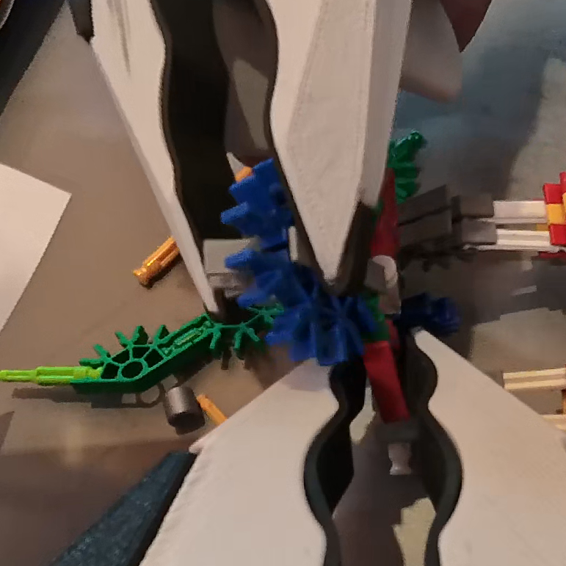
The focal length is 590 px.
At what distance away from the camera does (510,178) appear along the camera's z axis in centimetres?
21.0

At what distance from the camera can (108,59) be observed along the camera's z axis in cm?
14.0

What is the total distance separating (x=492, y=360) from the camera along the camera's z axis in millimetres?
171

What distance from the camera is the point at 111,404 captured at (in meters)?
0.197

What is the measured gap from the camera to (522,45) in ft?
0.808

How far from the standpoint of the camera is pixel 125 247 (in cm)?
23.5

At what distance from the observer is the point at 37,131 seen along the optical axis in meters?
0.284

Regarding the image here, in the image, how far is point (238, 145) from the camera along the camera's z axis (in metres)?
0.146

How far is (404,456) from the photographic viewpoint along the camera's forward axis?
0.152 m
